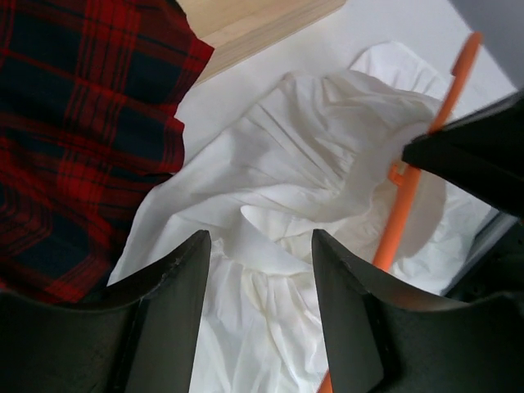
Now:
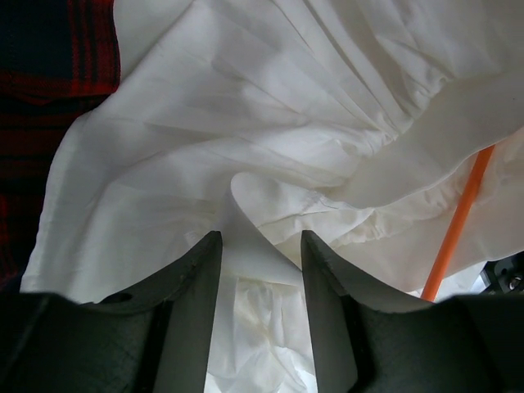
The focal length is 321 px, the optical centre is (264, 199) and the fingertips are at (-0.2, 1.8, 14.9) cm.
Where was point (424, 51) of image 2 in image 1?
[339, 142]
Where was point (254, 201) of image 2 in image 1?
[255, 218]
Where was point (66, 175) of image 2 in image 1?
[144, 217]
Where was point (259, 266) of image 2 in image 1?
[259, 259]
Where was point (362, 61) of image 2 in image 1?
[312, 156]
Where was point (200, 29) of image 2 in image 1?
[224, 145]
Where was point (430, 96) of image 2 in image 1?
[348, 164]
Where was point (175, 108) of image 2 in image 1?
[208, 183]
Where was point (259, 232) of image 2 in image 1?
[260, 237]
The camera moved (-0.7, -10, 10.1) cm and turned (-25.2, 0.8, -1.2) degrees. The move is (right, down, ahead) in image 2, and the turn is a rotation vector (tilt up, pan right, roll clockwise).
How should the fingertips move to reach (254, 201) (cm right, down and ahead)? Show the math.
In image 1: (255, 218)
Lens distortion: small
With the camera's turn undone = (255, 218) rotated by (25.2, -0.8, 1.2) degrees = (251, 70)
Parallax in y = 70 − 201 = -131 px
Pixels from centre = 70 − 199 = -129 px
Depth = (focal length × move down − pixels from centre × move ahead) / parallax = (321 × (-10) − (-129) × 10.1) / (-131) = (-3210 − (-1302.9)) / (-131) = -1907.1 / (-131) = 14.6 cm
Right of the camera = (x − centre x) × depth / focal length = (254 − 264) × 14.6 / 321 = -0.5 cm
Down from the camera = (y − centre y) × depth / focal length = (201 − 199) × 14.6 / 321 = 0.1 cm
From the fingertips = (right, down, depth) − fingertips = (-0.5, 0.1, 14.6) − (-0.2, 1.8, 14.9) = (-0.3, -1.7, -0.3) cm
Would the fingertips close on that exact spot? maybe
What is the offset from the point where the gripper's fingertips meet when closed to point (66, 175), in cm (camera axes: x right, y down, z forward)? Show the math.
In image 1: (144, 217)
Lens distortion: small
With the camera's turn undone = (144, 217) rotated by (25.2, -0.8, 1.2) degrees = (130, 66)
Parallax in y = 66 − 175 = -109 px
Pixels from centre = 66 − 199 = -133 px
Depth = (focal length × move down − pixels from centre × move ahead) / parallax = (321 × (-10) − (-133) × 10.1) / (-109) = (-3210 − (-1343.3)) / (-109) = -1866.7 / (-109) = 17.1 cm
Right of the camera = (x − centre x) × depth / focal length = (66 − 264) × 17.1 / 321 = -10.5 cm
Down from the camera = (y − centre y) × depth / focal length = (175 − 199) × 17.1 / 321 = -1.3 cm
From the fingertips = (right, down, depth) − fingertips = (-10.5, -1.3, 17.1) − (-0.2, 1.8, 14.9) = (-10.3, -3.1, 2.2) cm
Would the fingertips close on that exact spot? no
